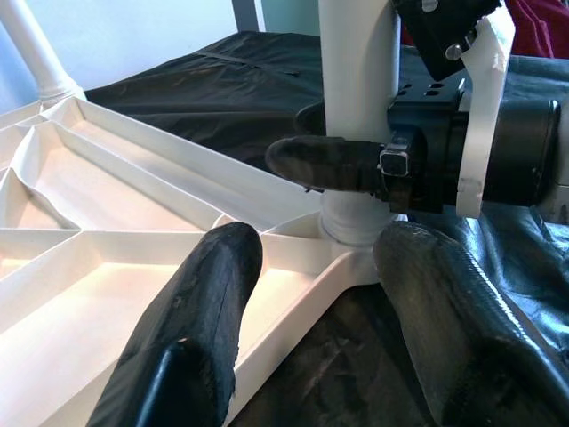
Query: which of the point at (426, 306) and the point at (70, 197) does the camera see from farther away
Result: the point at (70, 197)
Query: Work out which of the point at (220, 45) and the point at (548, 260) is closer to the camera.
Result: the point at (548, 260)
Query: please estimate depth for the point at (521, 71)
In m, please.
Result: 0.398 m
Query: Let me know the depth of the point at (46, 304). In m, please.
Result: 0.203 m
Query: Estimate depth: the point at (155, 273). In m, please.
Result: 0.218 m
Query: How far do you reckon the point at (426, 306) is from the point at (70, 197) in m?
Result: 0.303 m
